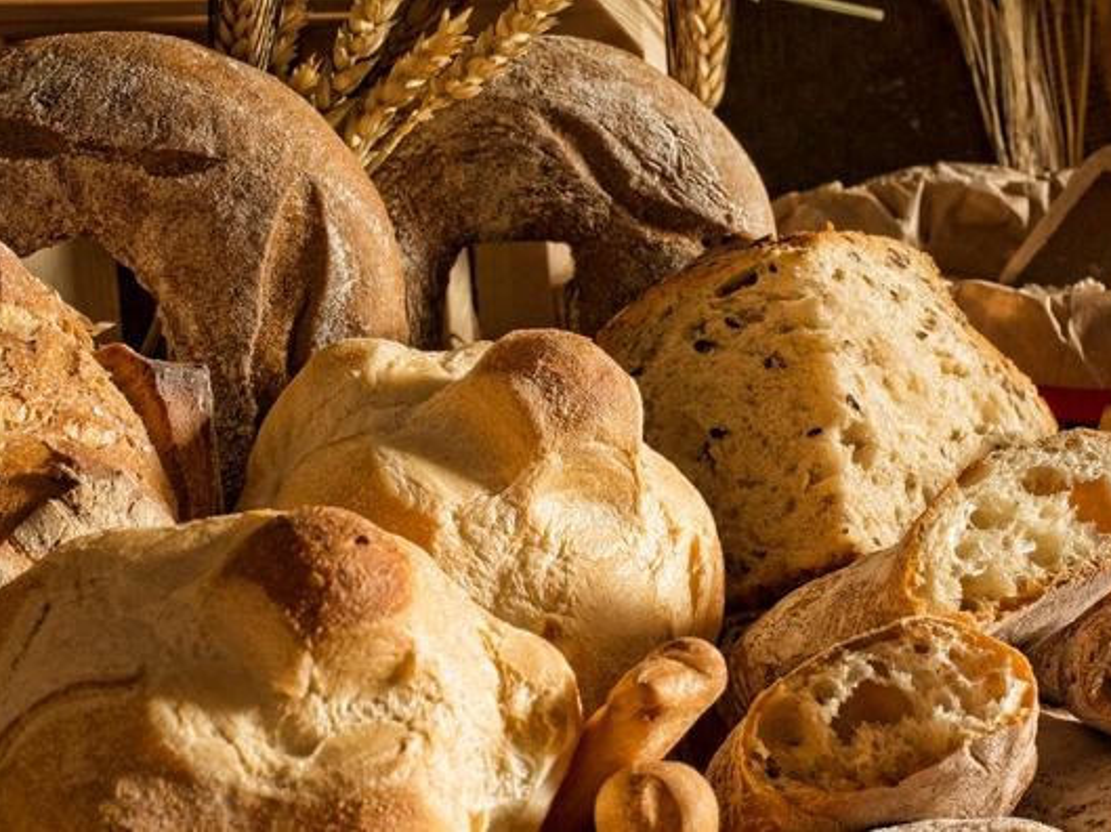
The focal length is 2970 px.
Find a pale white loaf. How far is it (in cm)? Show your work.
Position in the image: (505, 486)
Edges: (295, 381), (719, 591)
Span in pixels = √((719 - 295)² + (591 - 381)²) = 473 px
Actual span ≈ 19.9 cm
Distance = focal length × actual span / span in pixels = 2970 × 19.9 / 473 = 125.0 cm
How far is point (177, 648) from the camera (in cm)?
106.9
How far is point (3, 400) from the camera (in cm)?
123.8
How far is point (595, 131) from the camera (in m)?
1.553
